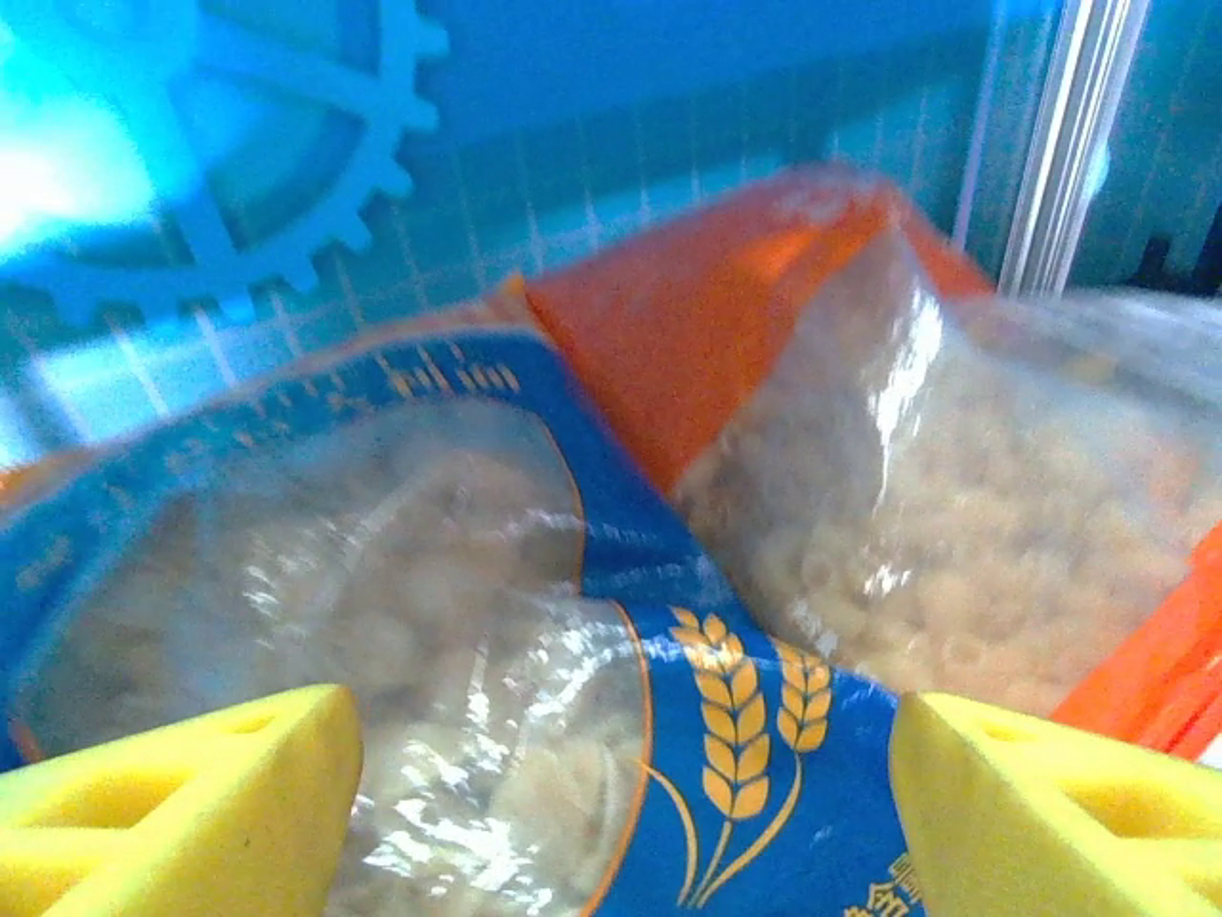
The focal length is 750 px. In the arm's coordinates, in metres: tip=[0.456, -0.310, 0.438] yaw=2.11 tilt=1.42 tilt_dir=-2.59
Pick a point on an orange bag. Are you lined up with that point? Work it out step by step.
Orange bag: pixel (917, 478)
Going straight down, the gripper lands at: (636, 868)
Gap right in the image ≈ 0.066 m
Gap up in the image ≈ 0.083 m
Image right, in the arm's axes = (cos(yaw), sin(yaw)) = (cos(2.11), sin(2.11)) = (-0.513, 0.858)
Image up, in the arm's axes = (-sin(yaw), cos(yaw)) = (-0.858, -0.513)
Move = gap right × image right + gap up × image up = 0.066 × (-0.513, 0.858) + 0.083 × (-0.858, -0.513) = (-0.105, 0.014) m
New position = tip + move = (0.456, -0.310) + (-0.105, 0.014) = (0.351, -0.296) m
Length of the move = √((-0.105)² + 0.014²) = 0.106 m
Lined up (within 0.02 m)? 0.106 ≥ 0.02, so no
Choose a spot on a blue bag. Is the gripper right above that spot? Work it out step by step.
Blue bag: pixel (478, 631)
Going straight down, the gripper lands at: (636, 868)
Gap right in the image ≈ -0.030 m
Gap up in the image ≈ 0.040 m
Image right, in the arm's axes = (cos(yaw), sin(yaw)) = (cos(2.11), sin(2.11)) = (-0.513, 0.858)
Image up, in the arm's axes = (-sin(yaw), cos(yaw)) = (-0.858, -0.513)
Move = gap right × image right + gap up × image up = -0.030 × (-0.513, 0.858) + 0.040 × (-0.858, -0.513) = (-0.019, -0.046) m
New position = tip + move = (0.456, -0.310) + (-0.019, -0.046) = (0.437, -0.356) m
Length of the move = √((-0.019)² + (-0.046)²) = 0.050 m
Lined up (within 0.02 m)? 0.050 ≥ 0.02, so no
